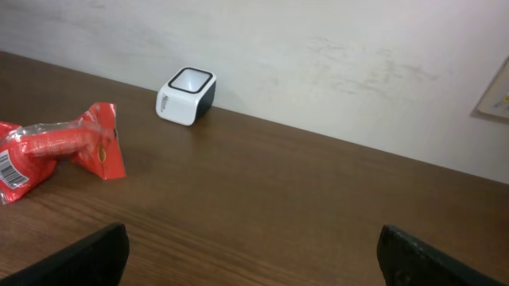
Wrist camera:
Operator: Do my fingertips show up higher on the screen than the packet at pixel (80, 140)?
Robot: No.
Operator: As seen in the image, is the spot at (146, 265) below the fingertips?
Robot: Yes.
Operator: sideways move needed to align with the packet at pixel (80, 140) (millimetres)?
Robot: To line the gripper up with the packet at pixel (80, 140), it needs to move 211mm left.
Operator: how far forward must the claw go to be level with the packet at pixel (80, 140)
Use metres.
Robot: Ignoring sideways offset, the packet at pixel (80, 140) is ahead of the fingertips along the tool axis by 0.212m.
